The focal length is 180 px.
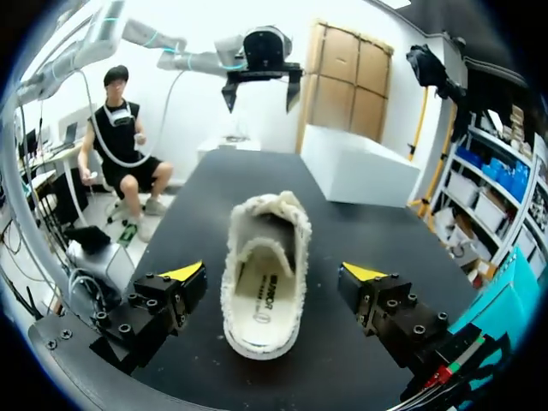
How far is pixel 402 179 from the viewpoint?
0.417 metres

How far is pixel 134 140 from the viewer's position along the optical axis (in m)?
1.041

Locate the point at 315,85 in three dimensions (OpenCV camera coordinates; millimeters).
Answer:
(330, -948, 1209)

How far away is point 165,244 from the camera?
9.72 inches

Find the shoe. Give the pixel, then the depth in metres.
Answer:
[261,274], 0.203 metres

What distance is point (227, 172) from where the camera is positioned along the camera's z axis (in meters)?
0.517

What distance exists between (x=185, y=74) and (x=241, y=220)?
5.576 ft

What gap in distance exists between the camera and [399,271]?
0.250 metres

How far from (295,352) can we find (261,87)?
1620 millimetres

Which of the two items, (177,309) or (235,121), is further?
(235,121)

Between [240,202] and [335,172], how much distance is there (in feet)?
0.746

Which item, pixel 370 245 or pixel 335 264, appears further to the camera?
pixel 370 245

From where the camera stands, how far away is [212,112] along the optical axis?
1392 millimetres

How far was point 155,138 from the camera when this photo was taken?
1448 millimetres

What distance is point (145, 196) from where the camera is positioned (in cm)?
153.9

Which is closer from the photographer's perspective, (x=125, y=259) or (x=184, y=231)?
(x=184, y=231)

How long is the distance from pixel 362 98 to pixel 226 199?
5.098ft

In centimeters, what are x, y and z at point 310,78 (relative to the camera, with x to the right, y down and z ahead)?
(28.9, -100.5, 118.9)
